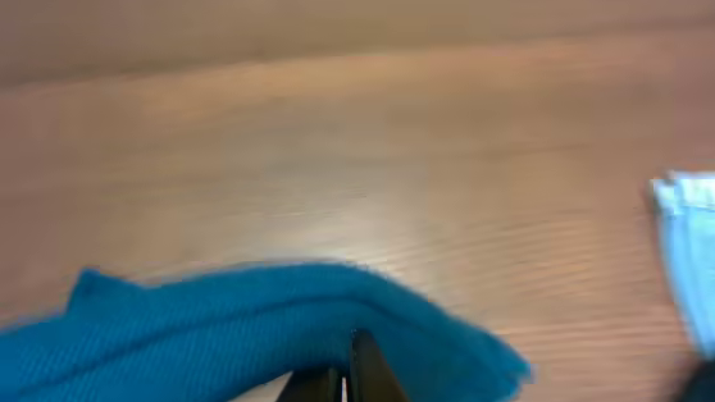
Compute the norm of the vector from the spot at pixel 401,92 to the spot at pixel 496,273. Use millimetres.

Close to 252 millimetres.

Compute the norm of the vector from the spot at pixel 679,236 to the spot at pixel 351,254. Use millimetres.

Close to 367 millimetres.

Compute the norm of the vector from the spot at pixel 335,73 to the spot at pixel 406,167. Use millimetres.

Close to 162 millimetres.

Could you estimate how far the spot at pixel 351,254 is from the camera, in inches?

Looks like 17.7 inches.

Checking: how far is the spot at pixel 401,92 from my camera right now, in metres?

I'd say 0.539 metres.

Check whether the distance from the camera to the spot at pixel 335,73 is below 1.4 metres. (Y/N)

Y

